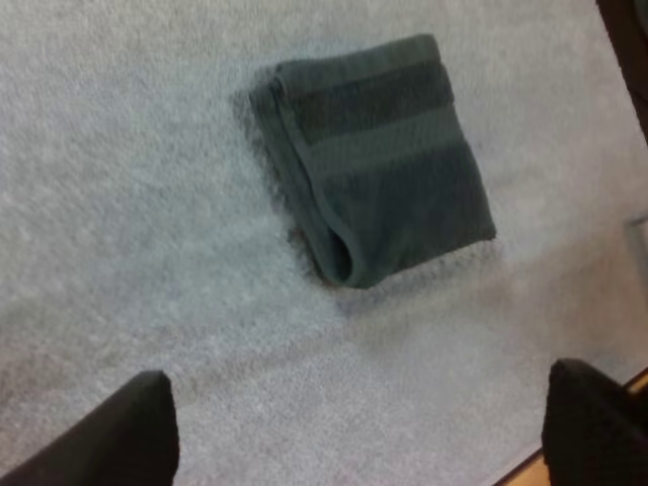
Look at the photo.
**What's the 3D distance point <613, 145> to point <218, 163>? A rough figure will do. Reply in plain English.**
approx 407 mm

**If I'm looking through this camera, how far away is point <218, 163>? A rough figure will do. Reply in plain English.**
Estimated at 358 mm.

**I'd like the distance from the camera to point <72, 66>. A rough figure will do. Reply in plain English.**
Maybe 325 mm.

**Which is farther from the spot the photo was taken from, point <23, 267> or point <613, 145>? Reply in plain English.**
My answer is point <613, 145>.

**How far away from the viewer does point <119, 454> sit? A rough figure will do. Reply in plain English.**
77 mm or so.

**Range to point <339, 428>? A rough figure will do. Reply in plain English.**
It's about 367 mm away.

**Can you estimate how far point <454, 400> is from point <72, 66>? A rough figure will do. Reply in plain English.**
It comes to 309 mm.

